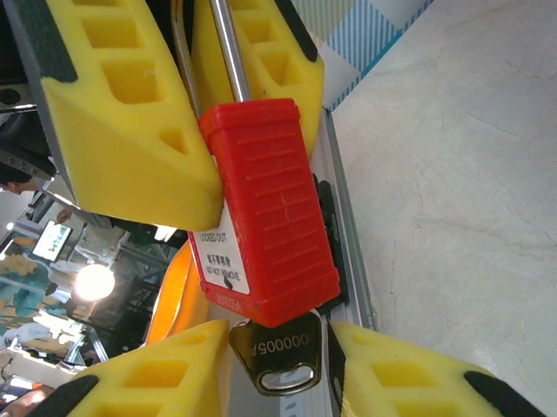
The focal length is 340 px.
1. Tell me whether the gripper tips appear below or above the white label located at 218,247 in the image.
In the image, the gripper tips are below the white label located at 218,247.
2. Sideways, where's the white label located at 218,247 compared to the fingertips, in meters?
0.015 meters to the left or so.
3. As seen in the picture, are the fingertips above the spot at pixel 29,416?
Yes.
